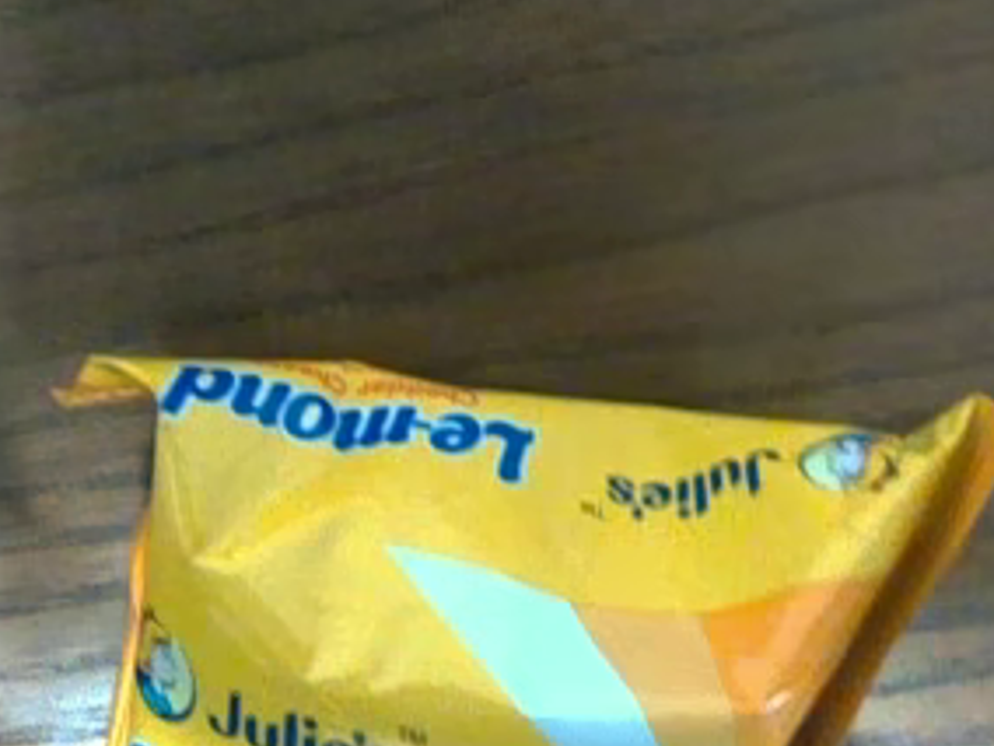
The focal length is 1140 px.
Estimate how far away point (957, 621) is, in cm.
10.9
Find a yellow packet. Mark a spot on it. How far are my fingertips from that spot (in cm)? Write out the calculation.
Where the fingertips would meet: at (473, 693), depth ≈ 9.5 cm
Yellow packet: at (523, 614), depth ≈ 8.1 cm
Forward = object depth - fingertip depth = 8.1 - 9.5 = -1.4 cm
Right of the fingertips ≈ 0.4 cm
Down from the fingertips ≈ -1.1 cm
Distance = sqrt(forward^2 + right^2 + down^2) = sqrt((-1.4)^2 + 0.4^2 + (-1.1)^2) = 1.8 cm
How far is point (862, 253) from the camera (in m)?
0.105
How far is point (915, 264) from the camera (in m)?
0.105
